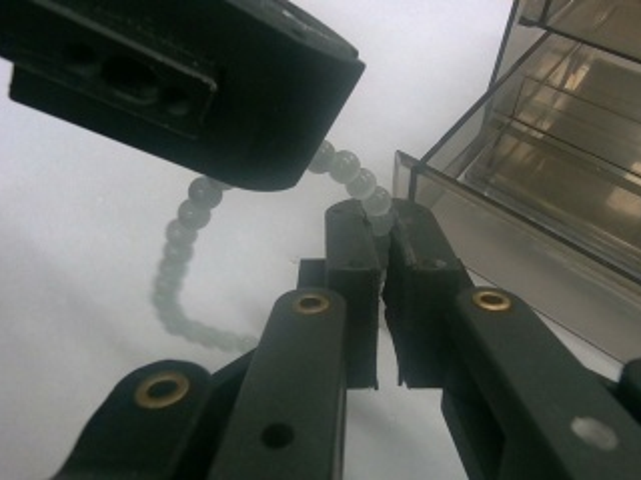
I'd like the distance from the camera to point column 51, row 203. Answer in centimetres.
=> about 19.3 cm
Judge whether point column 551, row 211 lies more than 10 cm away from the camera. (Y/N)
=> Y
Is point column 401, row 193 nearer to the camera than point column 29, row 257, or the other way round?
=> point column 401, row 193
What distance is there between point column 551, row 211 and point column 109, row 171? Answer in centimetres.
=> about 19.5 cm
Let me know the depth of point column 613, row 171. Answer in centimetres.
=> about 19.0 cm
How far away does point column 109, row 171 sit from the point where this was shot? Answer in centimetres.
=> about 20.4 cm
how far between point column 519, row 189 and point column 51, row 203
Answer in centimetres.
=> about 20.1 cm
